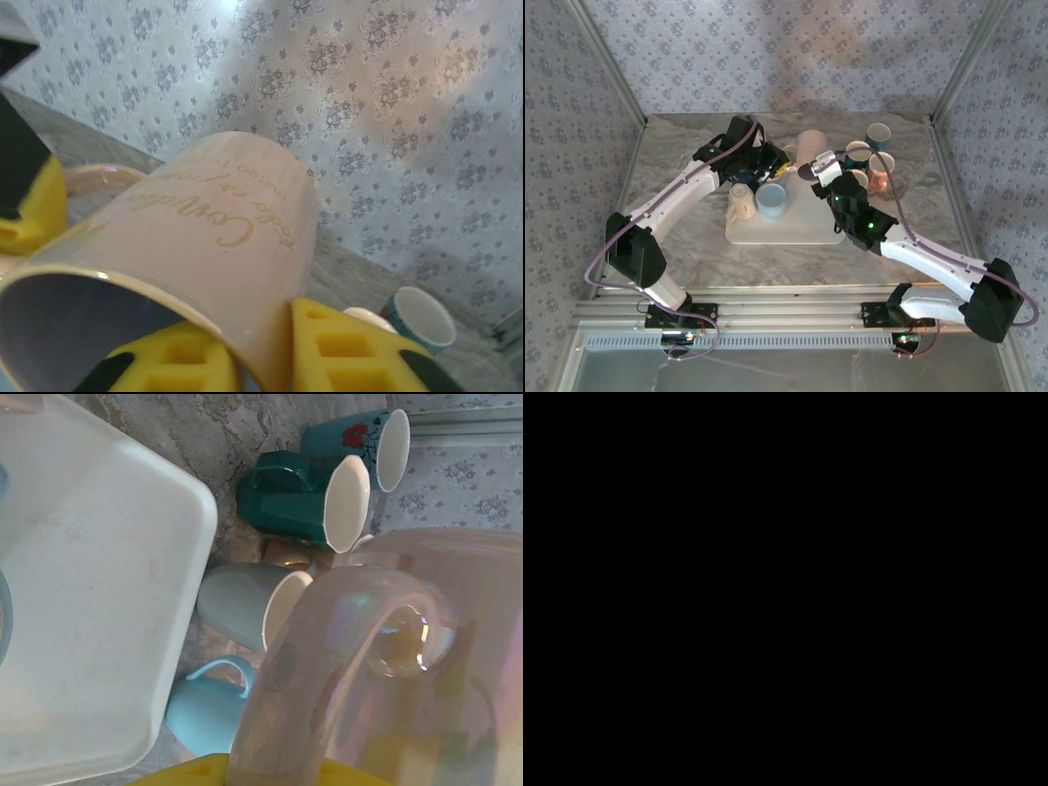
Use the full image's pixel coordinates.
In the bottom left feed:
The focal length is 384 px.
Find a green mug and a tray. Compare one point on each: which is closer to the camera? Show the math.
Green mug: at (310, 496), depth ≈ 31.8 cm
Tray: at (82, 570), depth ≈ 28.3 cm
Compare the depths: 28.3 < 31.8
Closer to the camera: tray
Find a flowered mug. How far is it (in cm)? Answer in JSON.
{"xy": [370, 438], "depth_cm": 37.9}
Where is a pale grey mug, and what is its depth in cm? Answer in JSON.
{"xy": [238, 604], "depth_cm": 32.8}
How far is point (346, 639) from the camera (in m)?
0.070
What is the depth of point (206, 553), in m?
0.359
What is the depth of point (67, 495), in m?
0.260
